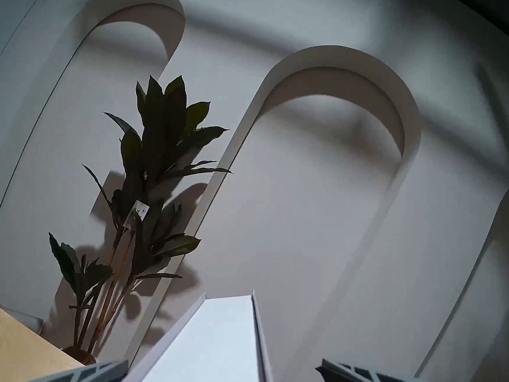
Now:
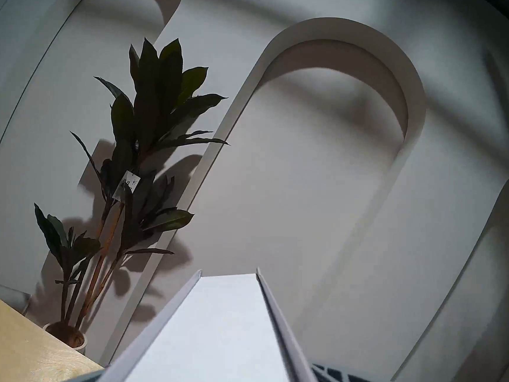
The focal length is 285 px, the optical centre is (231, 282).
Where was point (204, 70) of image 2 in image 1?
[206, 104]
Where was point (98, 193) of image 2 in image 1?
[110, 222]
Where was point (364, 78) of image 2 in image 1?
[360, 102]
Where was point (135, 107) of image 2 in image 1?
[143, 140]
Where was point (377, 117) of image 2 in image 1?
[374, 139]
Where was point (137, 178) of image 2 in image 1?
[146, 207]
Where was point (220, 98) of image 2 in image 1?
[223, 130]
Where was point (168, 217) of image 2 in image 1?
[176, 243]
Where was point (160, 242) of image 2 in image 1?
[169, 267]
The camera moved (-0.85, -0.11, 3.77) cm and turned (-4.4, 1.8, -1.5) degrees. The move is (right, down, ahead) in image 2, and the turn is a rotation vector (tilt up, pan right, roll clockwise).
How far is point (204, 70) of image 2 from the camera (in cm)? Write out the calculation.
Match in image 1: (206, 104)
Lens distortion: too large to triangulate
Estimated depth ≈ 89.6 cm
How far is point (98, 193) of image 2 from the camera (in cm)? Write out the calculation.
Match in image 1: (110, 222)
Lens distortion: small
Without the rotation = (110, 222) rotated by (4.4, -1.8, 1.5) degrees = (99, 194)
Shift in x = 99 - 98 = 1 px, too small to triangulate
Estimated depth ≈ 131.6 cm
